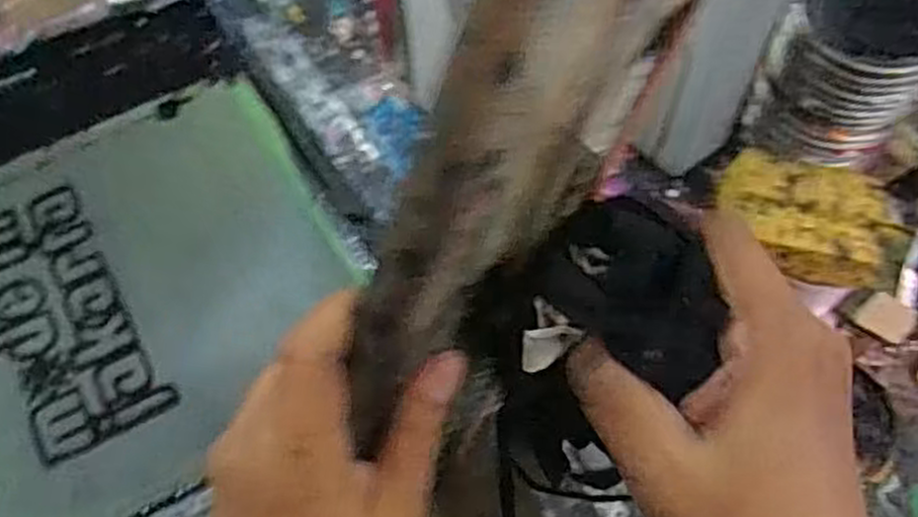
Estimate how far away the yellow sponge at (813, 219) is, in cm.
50.8
